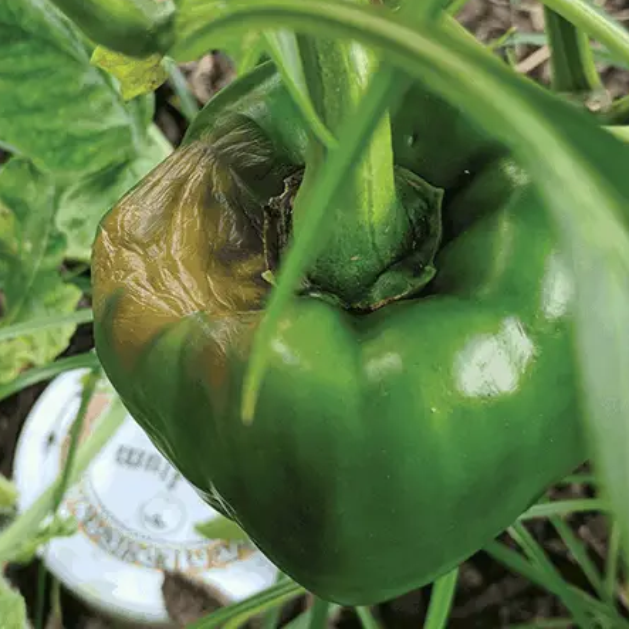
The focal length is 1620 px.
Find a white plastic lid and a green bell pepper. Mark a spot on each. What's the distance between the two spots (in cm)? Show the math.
White plastic lid: at (125, 516), depth ≈ 44.0 cm
Green bell pepper: at (340, 378), depth ≈ 25.0 cm
Offset across the image ≈ 7.0 cm
Depth offset = 44.0 - 25.0 = 19.0 cm
Straight-line distance = √(offset across the image² + depth offset²) = √(7.0² + 19.0²) = 20.2 cm
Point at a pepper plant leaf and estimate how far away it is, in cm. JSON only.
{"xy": [10, 44], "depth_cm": 34.8}
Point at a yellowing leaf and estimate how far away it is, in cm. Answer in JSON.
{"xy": [131, 71], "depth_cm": 28.1}
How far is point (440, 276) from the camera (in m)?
0.269
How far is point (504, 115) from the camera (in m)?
0.178
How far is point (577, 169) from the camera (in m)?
0.179
